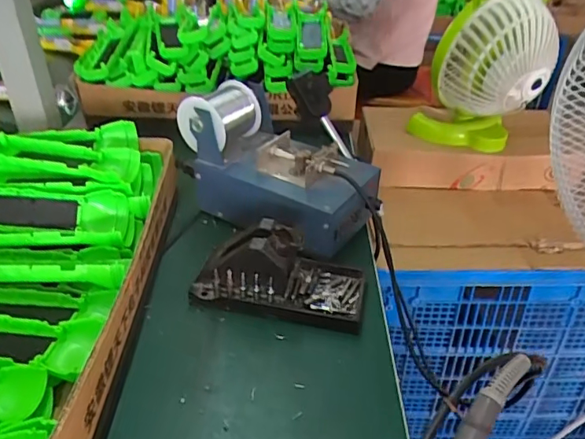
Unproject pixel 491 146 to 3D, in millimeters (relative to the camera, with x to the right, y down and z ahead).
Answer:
(389, -142, 1009)

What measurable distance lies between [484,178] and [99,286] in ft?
2.617

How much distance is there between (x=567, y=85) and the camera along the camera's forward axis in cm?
50.4

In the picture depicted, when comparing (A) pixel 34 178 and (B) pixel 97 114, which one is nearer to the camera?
(A) pixel 34 178

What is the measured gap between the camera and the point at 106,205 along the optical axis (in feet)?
1.682

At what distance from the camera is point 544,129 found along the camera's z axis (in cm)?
109.3

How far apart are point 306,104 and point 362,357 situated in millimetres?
290

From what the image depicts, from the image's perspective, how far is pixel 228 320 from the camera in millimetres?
472

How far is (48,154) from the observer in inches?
21.70

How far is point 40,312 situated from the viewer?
46.6 centimetres

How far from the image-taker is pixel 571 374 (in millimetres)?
953

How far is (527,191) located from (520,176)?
0.036m

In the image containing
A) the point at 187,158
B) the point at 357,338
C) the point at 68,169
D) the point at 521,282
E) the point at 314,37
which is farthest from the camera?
the point at 521,282

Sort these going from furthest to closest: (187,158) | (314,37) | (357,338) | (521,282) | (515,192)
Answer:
(515,192) → (521,282) → (314,37) → (187,158) → (357,338)

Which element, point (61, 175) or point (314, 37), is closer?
point (61, 175)

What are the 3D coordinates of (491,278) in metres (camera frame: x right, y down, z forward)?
(0.321, 0.096, 0.832)

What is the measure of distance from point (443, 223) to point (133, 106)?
652 mm

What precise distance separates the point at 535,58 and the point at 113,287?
79.0 cm

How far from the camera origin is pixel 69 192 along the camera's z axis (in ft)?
1.677

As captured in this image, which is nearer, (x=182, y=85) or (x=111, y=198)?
(x=111, y=198)

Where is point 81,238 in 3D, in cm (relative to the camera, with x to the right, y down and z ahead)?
(-20.0, 1.8, 49.0)

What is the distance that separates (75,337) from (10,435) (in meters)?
0.093

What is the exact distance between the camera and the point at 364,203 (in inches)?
21.89
